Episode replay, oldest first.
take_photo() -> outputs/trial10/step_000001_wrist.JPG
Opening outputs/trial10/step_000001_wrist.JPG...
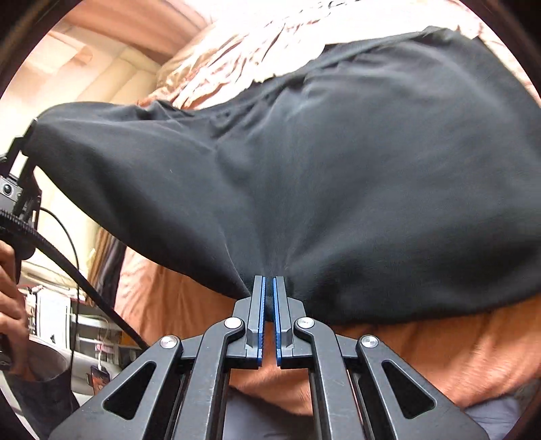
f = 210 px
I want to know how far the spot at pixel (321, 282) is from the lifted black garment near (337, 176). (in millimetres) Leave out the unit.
79

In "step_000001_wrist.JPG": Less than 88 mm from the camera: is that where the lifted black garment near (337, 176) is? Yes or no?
No

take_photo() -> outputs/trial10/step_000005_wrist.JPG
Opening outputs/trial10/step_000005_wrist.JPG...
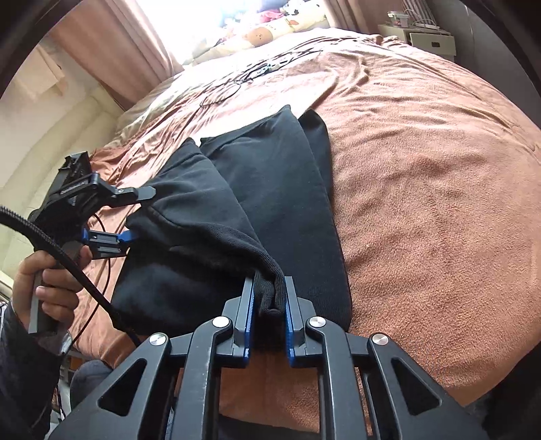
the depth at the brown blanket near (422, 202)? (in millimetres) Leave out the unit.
155

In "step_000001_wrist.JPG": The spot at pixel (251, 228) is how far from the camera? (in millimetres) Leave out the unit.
176

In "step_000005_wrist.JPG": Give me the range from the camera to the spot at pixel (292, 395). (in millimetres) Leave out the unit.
124

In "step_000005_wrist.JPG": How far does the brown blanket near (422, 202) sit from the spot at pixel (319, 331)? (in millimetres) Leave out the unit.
157

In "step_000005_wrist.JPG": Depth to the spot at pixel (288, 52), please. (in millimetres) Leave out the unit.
602

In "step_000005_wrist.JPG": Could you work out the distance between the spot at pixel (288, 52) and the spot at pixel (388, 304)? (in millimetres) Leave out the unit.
861

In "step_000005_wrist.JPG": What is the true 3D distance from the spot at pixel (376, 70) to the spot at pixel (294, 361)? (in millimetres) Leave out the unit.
489

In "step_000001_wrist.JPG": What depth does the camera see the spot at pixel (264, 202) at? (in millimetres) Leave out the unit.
186

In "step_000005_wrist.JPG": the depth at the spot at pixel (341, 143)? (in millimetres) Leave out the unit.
236

